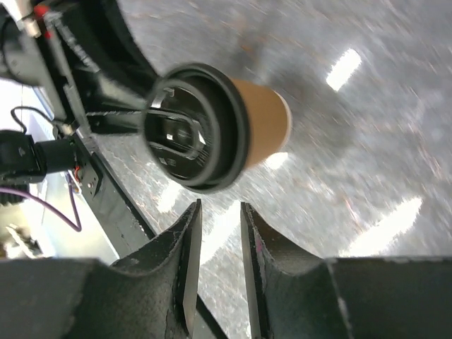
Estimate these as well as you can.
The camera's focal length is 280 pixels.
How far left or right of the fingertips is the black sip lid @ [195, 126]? 0.014 m left.
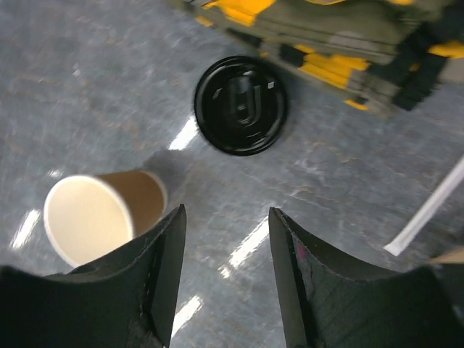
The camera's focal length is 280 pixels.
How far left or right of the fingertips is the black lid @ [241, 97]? 0.013 m right.
